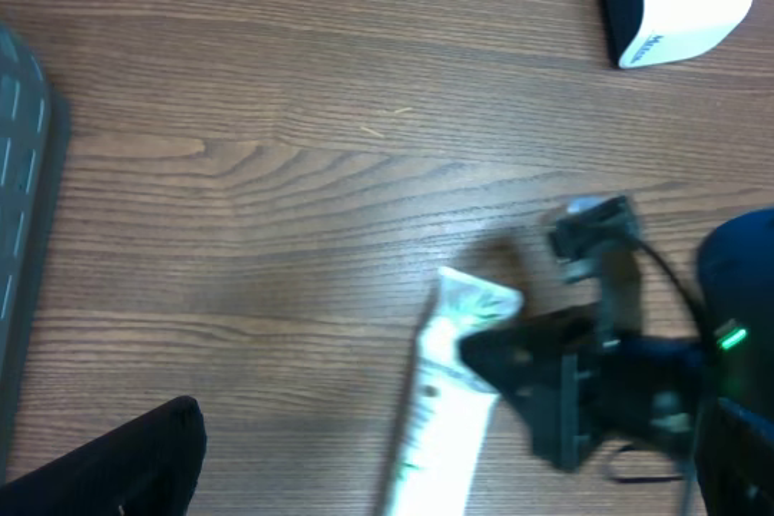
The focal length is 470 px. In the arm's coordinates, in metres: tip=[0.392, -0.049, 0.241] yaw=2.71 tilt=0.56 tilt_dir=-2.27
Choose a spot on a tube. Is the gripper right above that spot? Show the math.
Tube: at (452, 399)
Where the gripper would land: (386, 332)
Error right in the image ≈ 0.046 m
Error up in the image ≈ -0.044 m
Image right, in the arm's axes = (cos(yaw), sin(yaw)) = (cos(2.71), sin(2.71)) = (-0.908, 0.418)
Image up, in the arm's axes = (-sin(yaw), cos(yaw)) = (-0.418, -0.908)
Move = error right × image right + error up × image up = 0.046 × (-0.908, 0.418) + (-0.044) × (-0.418, -0.908) = (-0.023, 0.059) m
Goal = tip + move = (0.392, -0.049) + (-0.023, 0.059) = (0.369, 0.010) m
Distance to move = √((-0.023)² + 0.059²) = 0.063 m
Lined up (within 0.02 m)? 0.063 ≥ 0.02, so no
